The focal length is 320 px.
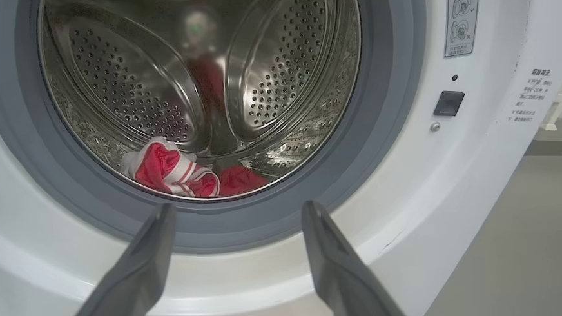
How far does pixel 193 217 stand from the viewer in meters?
0.334

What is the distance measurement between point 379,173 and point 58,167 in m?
0.291

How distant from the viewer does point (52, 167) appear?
0.768ft

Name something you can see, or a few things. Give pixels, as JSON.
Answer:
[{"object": "drum", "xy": [135, 64]}]

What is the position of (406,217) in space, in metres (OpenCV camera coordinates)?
(0.128, 0.062, 0.345)

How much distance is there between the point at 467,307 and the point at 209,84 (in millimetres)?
697

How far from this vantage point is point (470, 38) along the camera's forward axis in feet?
0.867

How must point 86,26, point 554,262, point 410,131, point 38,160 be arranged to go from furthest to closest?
point 554,262 > point 86,26 > point 410,131 > point 38,160

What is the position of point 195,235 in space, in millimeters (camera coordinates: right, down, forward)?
(-87, 79, 313)

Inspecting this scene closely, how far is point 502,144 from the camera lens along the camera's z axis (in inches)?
12.21

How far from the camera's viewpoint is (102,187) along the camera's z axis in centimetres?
28.5

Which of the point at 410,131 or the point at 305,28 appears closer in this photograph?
the point at 410,131

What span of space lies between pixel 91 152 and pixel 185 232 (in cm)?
13.0

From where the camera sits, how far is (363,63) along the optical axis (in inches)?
11.45

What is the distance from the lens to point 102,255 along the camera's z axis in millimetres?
293

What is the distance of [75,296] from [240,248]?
0.177 meters

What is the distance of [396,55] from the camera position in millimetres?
256

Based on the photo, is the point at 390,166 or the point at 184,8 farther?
the point at 184,8
